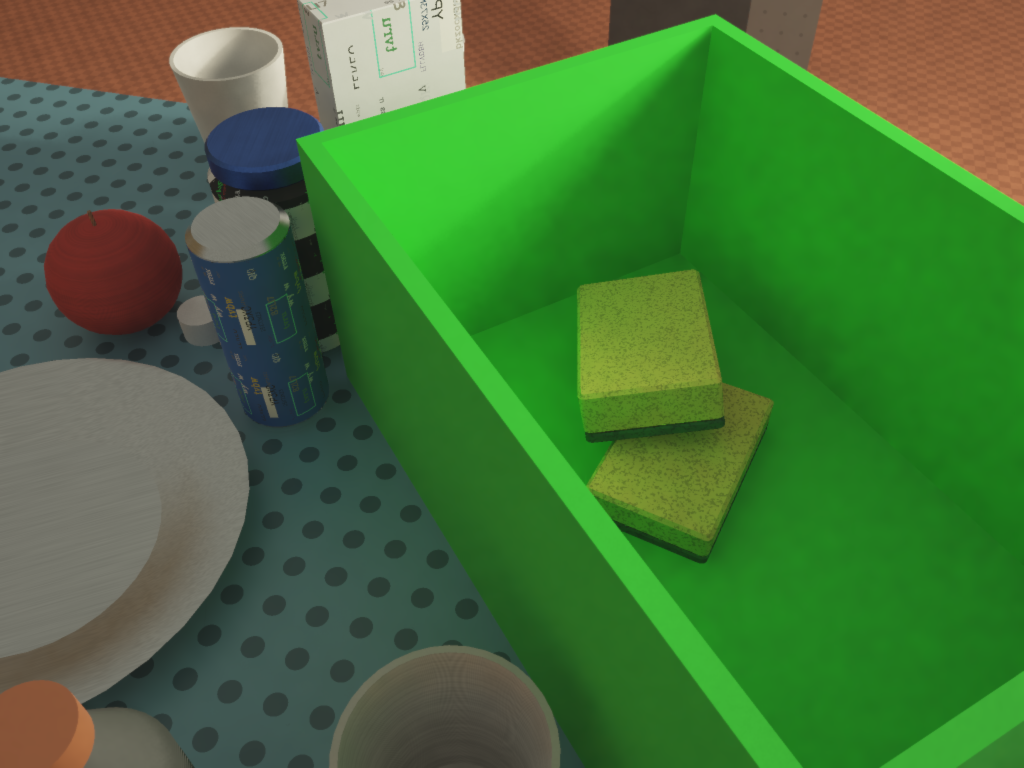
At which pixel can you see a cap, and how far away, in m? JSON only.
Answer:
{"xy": [197, 322], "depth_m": 0.592}

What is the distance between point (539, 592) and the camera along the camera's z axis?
0.372 metres

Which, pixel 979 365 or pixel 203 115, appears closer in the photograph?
pixel 979 365

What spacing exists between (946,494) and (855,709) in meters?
0.145

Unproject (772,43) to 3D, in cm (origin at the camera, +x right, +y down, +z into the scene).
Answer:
(65.9, -86.2, 234.1)

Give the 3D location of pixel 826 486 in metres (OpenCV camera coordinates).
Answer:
(0.174, 0.057, 0.513)

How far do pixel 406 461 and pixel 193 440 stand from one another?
125 mm

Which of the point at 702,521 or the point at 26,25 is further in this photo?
the point at 26,25

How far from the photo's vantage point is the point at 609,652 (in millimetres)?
321

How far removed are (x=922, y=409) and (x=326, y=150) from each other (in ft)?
1.117

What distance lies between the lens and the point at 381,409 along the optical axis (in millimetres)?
523

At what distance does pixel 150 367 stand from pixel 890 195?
1.408 ft

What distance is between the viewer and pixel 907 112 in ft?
7.659

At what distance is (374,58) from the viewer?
554 mm

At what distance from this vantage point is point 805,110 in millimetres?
493

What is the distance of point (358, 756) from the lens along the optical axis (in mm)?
355

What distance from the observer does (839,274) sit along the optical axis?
517 mm

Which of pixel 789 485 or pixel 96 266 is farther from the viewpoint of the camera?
pixel 96 266

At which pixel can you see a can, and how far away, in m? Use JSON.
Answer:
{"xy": [260, 308], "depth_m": 0.482}
